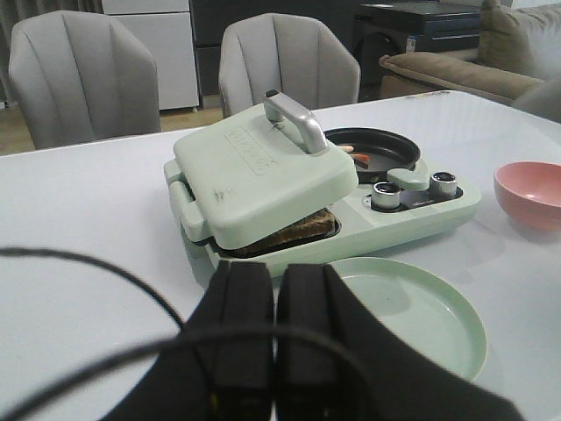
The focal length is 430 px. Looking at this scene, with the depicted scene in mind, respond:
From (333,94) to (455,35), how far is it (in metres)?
0.987

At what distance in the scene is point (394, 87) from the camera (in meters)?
1.913

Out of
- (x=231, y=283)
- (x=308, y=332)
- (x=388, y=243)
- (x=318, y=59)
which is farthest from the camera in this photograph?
(x=318, y=59)

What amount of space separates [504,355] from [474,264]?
5.29 inches

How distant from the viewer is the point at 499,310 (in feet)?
1.471

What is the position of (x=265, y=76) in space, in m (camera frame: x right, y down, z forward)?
(-0.054, -0.381, 1.435)

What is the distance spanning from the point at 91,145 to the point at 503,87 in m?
1.318

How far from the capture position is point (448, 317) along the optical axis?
0.428m

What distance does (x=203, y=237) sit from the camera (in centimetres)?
44.5

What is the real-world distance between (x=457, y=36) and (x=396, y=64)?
427mm

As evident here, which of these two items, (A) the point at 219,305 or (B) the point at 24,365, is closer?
(A) the point at 219,305

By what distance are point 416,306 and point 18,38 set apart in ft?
5.063

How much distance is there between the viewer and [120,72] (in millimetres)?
1619

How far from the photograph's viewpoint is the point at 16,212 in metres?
0.633

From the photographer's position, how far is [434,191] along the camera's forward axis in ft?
1.766

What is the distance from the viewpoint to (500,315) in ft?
1.451

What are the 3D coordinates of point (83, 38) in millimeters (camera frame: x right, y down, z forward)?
(-715, -553, 1570)

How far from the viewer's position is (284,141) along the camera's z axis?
0.506m

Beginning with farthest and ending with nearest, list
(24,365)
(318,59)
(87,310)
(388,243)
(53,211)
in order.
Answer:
(318,59)
(53,211)
(388,243)
(87,310)
(24,365)

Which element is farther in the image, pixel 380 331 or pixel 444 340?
pixel 444 340

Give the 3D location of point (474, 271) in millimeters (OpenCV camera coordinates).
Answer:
(224, 93, 502)

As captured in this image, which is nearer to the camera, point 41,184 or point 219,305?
point 219,305

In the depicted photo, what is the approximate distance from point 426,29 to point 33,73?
5.333 ft
